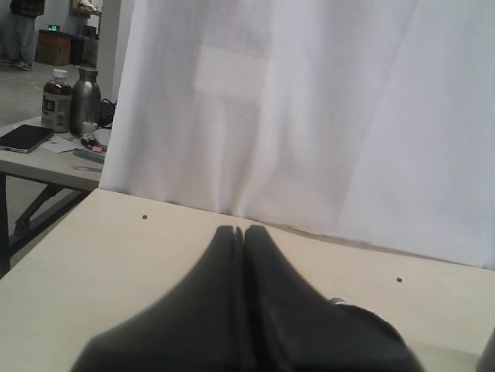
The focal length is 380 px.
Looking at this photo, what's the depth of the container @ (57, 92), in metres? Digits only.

1.017

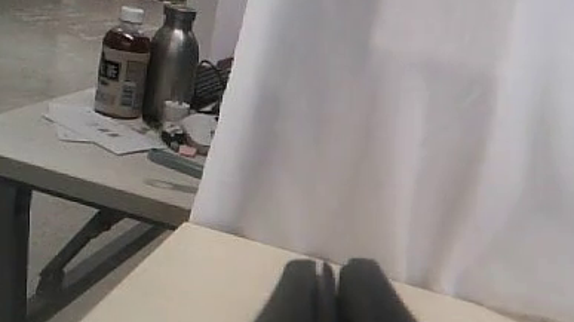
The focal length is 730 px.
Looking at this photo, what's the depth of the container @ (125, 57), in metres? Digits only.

1.025

